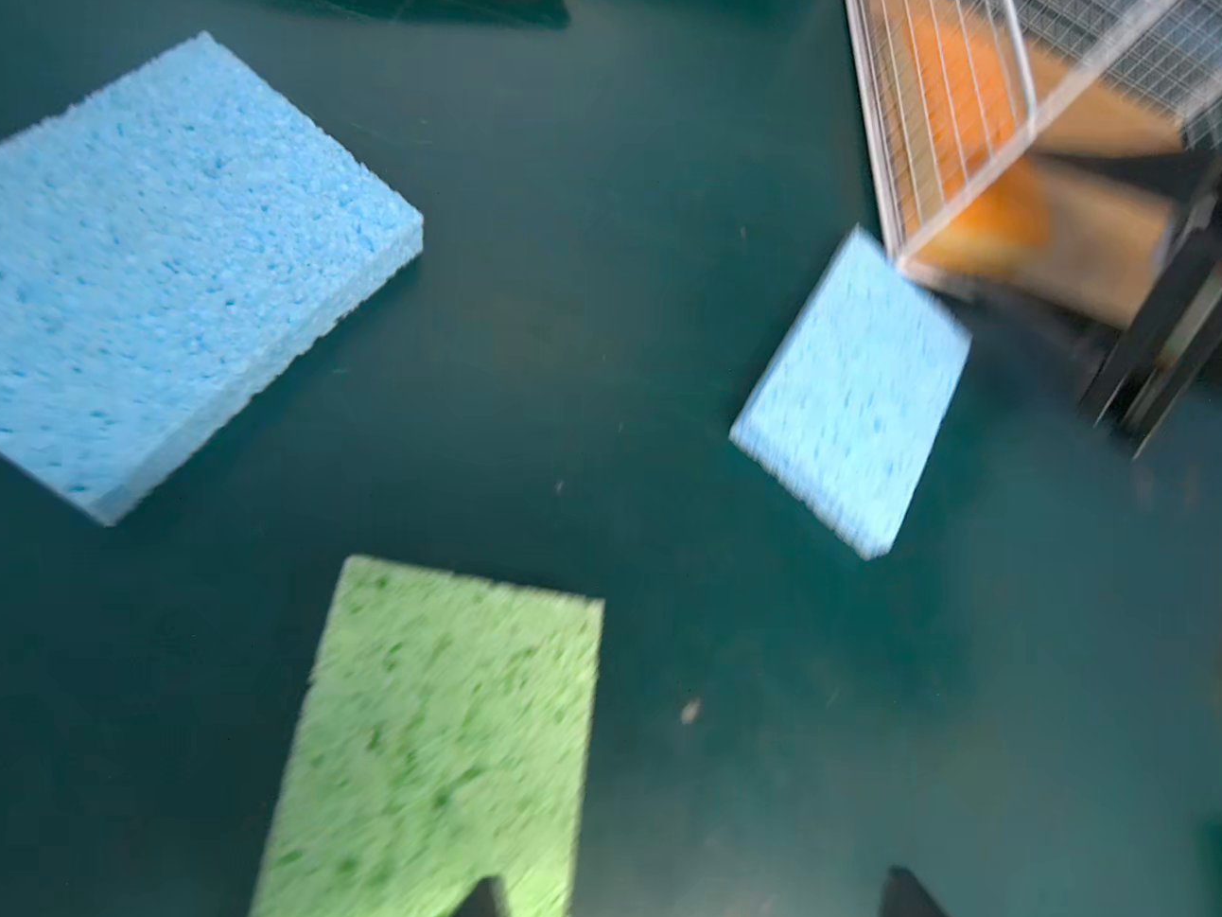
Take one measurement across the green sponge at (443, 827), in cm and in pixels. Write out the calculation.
True span ≈ 7.0 cm
Endpoints: (278, 797), (577, 852)
Span in the image = √((577 - 278)² + (852 - 797)²) = 304 px
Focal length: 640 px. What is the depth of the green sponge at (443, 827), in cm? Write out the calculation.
Depth = focal length · true span / span in the image = 640 · 7.0 / 304 = 14.7 cm
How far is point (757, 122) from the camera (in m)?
0.295
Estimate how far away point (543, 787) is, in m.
0.165
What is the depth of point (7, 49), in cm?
17.8
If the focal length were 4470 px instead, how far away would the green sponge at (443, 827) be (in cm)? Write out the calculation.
Depth = focal length · true span / span in the image = 4470 · 7.0 / 304 = 102.9 cm
